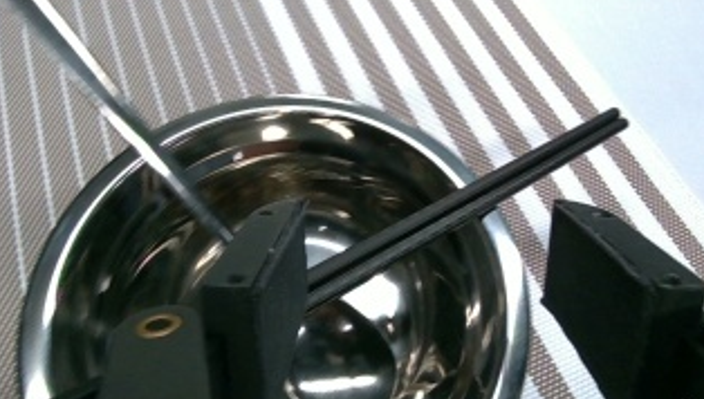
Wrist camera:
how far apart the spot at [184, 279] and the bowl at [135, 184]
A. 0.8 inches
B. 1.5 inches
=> B
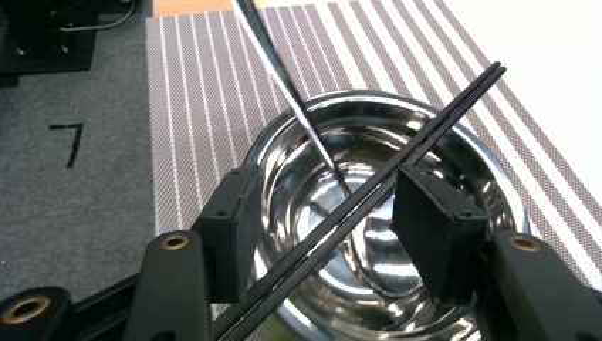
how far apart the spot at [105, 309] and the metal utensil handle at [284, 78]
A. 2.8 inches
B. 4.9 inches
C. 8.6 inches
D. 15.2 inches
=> B
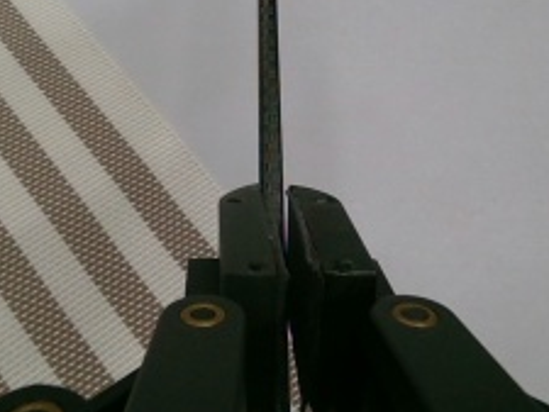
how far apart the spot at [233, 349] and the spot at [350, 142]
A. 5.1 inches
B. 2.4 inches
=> A
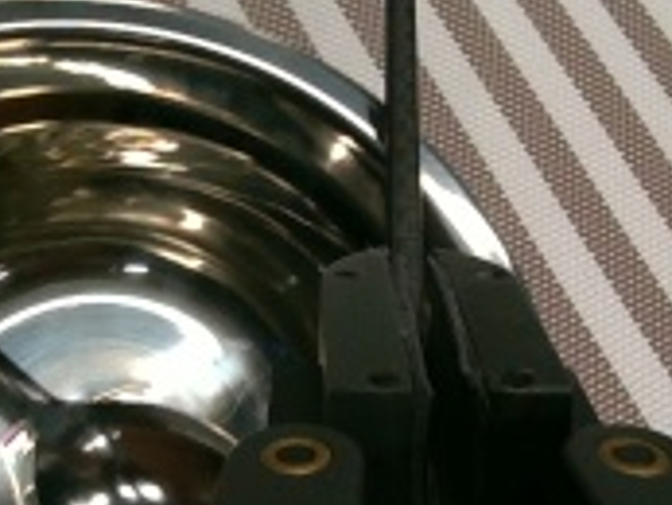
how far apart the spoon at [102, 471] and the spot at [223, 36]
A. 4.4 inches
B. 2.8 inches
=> B
